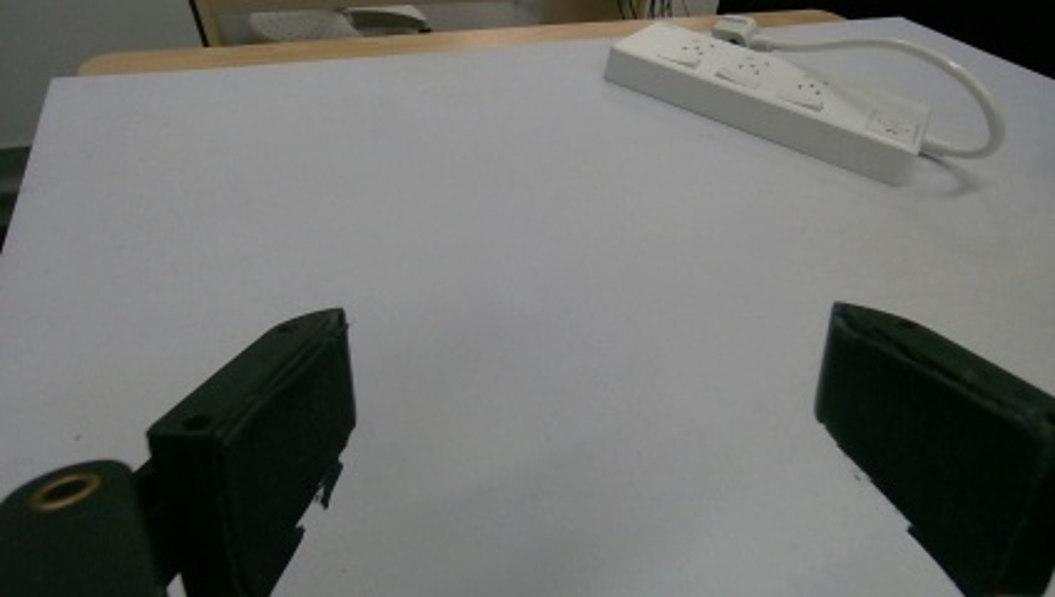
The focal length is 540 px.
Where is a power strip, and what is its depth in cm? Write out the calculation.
Location: (839, 120)
Opposite edges: (612, 46), (919, 148)
Span in the image = √((919 - 612)² + (148 - 46)²) = 324 px
True span ≈ 21.0 cm
Distance from the camera = focal length × true span / span in the image = 540 × 21.0 / 324 = 35.0 cm
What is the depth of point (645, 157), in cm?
33.3
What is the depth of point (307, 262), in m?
0.241
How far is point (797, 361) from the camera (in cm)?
22.5
